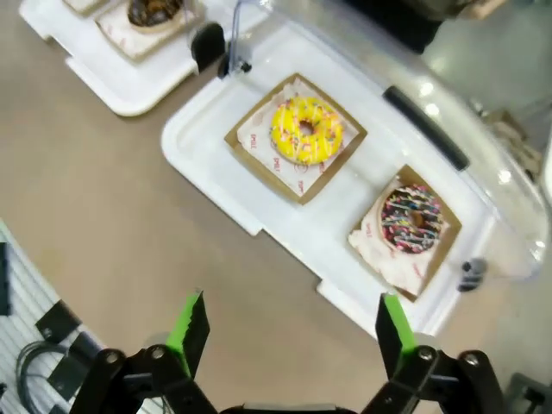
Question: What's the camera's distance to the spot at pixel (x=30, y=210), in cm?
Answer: Roughly 34.7 cm.

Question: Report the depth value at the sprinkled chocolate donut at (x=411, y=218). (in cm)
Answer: The camera is 38.5 cm from the sprinkled chocolate donut at (x=411, y=218).

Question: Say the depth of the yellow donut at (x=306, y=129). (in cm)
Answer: Estimated at 39.7 cm.

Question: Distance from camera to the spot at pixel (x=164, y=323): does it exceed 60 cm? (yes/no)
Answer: No

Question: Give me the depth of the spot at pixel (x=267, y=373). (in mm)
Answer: The depth is 368 mm.

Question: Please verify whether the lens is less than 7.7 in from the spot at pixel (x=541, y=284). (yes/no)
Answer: No

